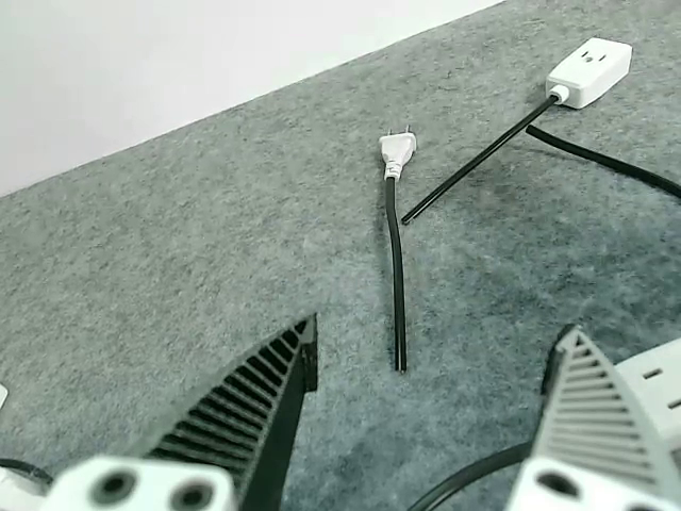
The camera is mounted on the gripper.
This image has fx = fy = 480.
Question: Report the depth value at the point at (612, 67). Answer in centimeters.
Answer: 29.2 cm.

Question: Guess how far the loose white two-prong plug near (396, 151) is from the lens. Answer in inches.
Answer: 12.1 in.

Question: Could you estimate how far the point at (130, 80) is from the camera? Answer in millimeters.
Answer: 400 mm.

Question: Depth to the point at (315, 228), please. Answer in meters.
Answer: 0.294 m.

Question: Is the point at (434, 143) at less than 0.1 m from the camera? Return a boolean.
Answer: False

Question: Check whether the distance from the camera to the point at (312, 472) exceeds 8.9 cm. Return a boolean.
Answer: True

